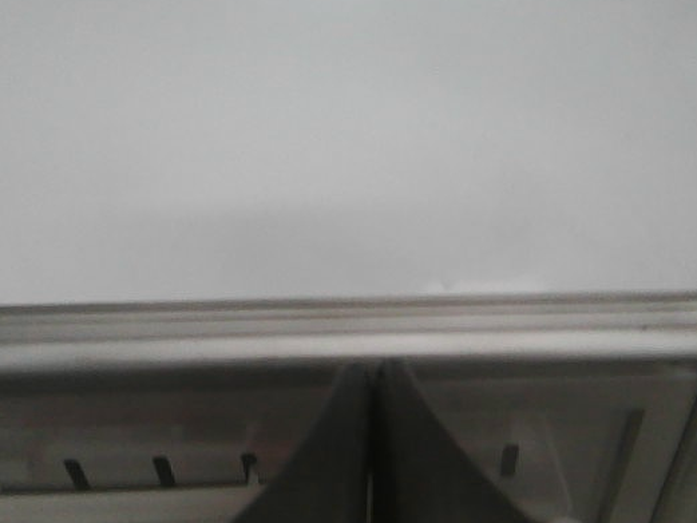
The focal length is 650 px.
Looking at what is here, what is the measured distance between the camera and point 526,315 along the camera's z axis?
190 mm

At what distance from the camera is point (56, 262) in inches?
7.83

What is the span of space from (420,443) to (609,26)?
16.1cm

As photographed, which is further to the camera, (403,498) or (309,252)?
(309,252)

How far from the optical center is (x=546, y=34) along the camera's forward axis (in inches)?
7.69

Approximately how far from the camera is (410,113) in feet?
0.643

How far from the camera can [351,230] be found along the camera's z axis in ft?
0.639

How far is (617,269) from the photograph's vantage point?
190 millimetres

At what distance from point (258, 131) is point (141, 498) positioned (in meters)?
0.205

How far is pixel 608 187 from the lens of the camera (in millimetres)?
191

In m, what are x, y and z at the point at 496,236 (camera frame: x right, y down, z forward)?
(0.044, -0.008, 0.192)

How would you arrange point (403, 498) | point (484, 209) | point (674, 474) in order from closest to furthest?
point (403, 498) → point (484, 209) → point (674, 474)

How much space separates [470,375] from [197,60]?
0.419 feet

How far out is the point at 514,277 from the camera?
191mm

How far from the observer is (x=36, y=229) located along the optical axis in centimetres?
20.0

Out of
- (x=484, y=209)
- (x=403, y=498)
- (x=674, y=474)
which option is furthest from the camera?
(x=674, y=474)

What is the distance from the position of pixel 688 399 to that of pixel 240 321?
0.538 feet

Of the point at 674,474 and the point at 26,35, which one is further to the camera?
the point at 674,474

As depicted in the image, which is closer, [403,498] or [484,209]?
[403,498]

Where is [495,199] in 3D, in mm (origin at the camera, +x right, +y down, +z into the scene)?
(44, -18, 193)

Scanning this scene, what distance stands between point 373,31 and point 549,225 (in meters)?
0.079

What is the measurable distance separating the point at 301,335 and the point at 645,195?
0.359ft

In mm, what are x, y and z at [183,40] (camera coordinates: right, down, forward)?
(-50, -67, 201)
